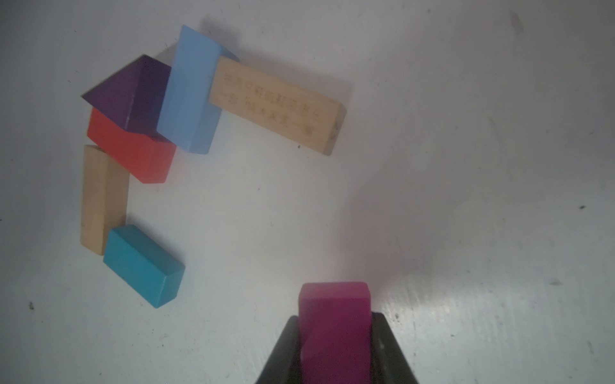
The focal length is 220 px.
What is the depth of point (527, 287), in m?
0.09
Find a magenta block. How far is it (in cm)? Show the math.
Position in the image: (334, 304)
Opposite edges: (299, 333), (370, 333)
Size in the image = 370 - 299 = 71 px
Physical size ≈ 2.6 cm
Depth = focal length · physical size / size in the image = 220 · 2.6 / 71 = 8.1 cm
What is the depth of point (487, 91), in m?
0.09
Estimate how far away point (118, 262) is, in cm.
14.7
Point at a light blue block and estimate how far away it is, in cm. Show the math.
Position in the image: (137, 259)
Opposite edges: (108, 235), (177, 293)
Size in the image = √((177 - 108)² + (293 - 235)²) = 90 px
Physical size ≈ 6.0 cm
Depth = focal length · physical size / size in the image = 220 · 6.0 / 90 = 14.7 cm
